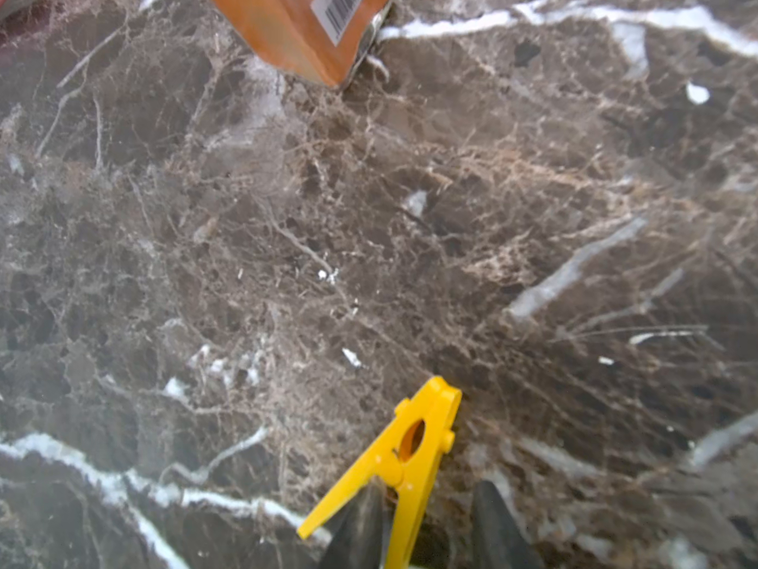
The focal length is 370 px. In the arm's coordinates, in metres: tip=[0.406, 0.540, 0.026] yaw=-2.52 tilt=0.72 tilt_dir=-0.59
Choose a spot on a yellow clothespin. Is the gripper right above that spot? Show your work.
Yellow clothespin: at (408, 458)
Spot straight below the gripper: (426, 505)
Error right in the picture: about -0.004 m
Error up in the picture: about 0.012 m
Picture right, in the arm's axes = (cos(yaw), sin(yaw)) = (cos(-2.52), sin(-2.52)) = (-0.813, -0.582)
Picture up, in the arm's axes = (-sin(yaw), cos(yaw)) = (0.582, -0.813)
Move = error right * picture right + error up * picture up = -0.004 * (-0.813, -0.582) + 0.012 * (0.582, -0.813) = (0.010, -0.007) m
New position = tip + move = (0.406, 0.540) + (0.010, -0.007) = (0.416, 0.533) m
Distance to move = sqrt(0.010^2 + (-0.007)^2) = 0.012 m
Lined up (within 0.02 m)? 0.012 < 0.02, so yes
